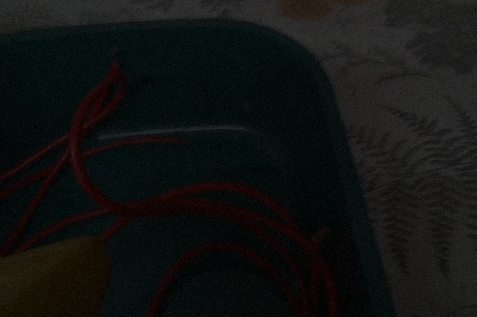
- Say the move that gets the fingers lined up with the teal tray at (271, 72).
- 10 millimeters left, 15 millimeters up
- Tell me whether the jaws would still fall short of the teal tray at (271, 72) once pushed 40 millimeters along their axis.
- Yes
